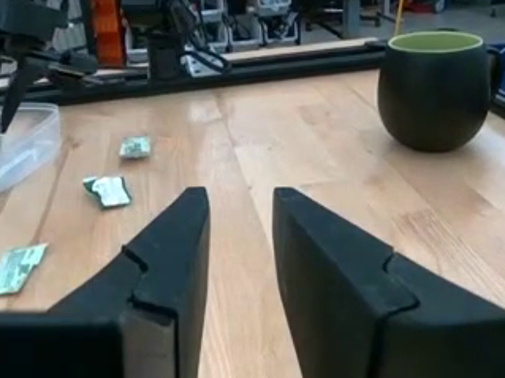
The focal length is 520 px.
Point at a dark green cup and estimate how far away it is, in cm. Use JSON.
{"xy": [440, 76], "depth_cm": 46.4}
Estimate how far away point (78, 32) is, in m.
2.728
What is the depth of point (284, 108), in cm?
65.4
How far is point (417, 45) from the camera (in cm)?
51.6
